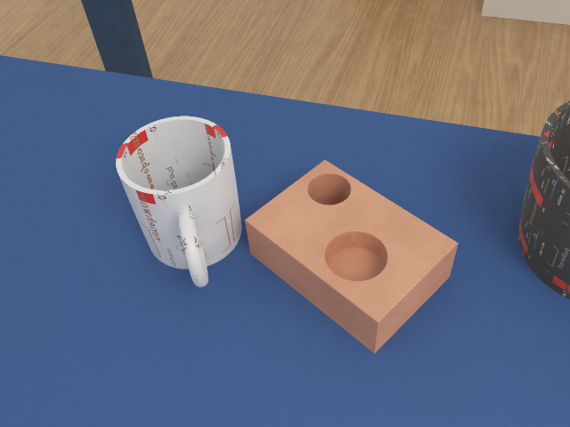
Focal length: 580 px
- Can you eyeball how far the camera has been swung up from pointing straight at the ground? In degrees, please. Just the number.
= 42
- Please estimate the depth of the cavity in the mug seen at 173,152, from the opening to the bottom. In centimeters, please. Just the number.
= 8.1
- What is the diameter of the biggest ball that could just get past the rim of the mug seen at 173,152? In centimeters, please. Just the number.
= 7.2
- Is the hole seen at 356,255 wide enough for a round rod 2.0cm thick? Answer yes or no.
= Yes
